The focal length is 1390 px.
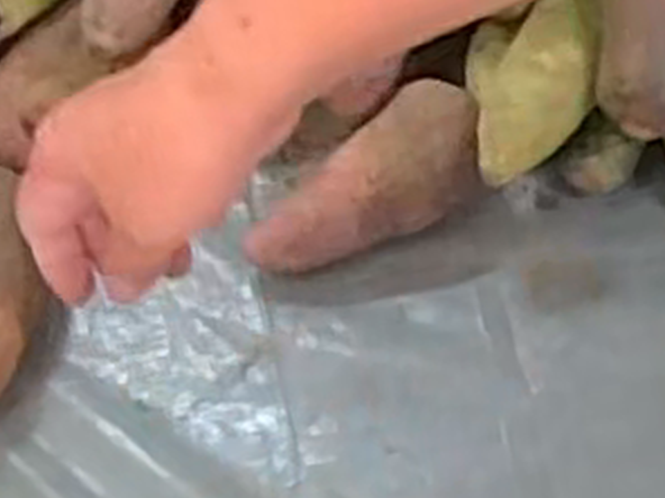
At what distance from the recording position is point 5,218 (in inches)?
29.79

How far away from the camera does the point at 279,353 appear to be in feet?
2.477

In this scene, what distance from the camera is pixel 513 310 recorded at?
0.762 m

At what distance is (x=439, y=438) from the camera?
71.5cm

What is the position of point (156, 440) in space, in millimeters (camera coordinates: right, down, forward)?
(-92, 101, 729)

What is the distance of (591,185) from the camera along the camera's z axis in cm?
78.3

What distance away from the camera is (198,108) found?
0.440 metres

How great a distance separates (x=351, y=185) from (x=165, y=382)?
0.476 feet

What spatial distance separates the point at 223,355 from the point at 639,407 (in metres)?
0.223

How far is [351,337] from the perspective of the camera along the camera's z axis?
758mm

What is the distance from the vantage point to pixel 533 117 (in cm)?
71.9

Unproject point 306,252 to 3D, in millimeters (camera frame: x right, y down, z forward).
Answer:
(-14, 2, 756)

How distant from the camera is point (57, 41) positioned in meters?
0.803

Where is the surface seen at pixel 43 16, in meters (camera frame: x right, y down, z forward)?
(-0.161, -0.129, 0.800)

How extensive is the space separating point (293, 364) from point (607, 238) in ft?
0.631
